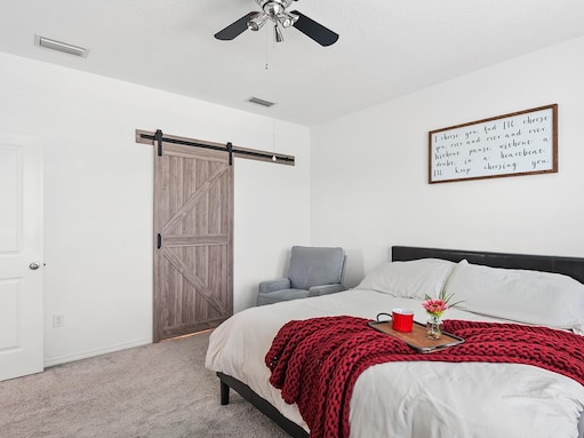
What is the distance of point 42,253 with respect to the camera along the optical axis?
3.19 meters

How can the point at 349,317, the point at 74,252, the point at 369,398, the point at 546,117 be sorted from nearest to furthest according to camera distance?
1. the point at 369,398
2. the point at 349,317
3. the point at 546,117
4. the point at 74,252

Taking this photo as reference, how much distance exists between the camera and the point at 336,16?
2.40 metres

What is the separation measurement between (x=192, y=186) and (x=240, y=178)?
2.08 ft

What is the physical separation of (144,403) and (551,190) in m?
3.40

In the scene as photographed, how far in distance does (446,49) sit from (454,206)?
140 cm

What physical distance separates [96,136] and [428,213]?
333 centimetres

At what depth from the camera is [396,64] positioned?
10.2 ft

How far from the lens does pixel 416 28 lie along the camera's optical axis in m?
2.50

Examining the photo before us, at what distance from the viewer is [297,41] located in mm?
2736

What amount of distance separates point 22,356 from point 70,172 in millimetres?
1586

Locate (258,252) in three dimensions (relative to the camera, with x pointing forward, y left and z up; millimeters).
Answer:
(4662, 415, -427)

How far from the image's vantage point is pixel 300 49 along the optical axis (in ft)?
9.40

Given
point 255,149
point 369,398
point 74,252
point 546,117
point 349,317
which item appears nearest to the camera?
point 369,398

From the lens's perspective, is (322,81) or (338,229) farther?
(338,229)

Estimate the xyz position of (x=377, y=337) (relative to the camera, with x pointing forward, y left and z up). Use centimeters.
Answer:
(171, -42, -58)

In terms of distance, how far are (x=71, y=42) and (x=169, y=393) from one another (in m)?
2.78

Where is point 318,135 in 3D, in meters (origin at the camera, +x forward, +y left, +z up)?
(5.05, -0.38, 1.19)

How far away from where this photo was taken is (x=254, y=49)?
9.59 ft

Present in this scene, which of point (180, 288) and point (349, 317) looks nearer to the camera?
point (349, 317)

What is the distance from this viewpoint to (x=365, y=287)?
3.30 metres

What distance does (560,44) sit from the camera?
8.61 ft

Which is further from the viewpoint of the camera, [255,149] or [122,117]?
[255,149]
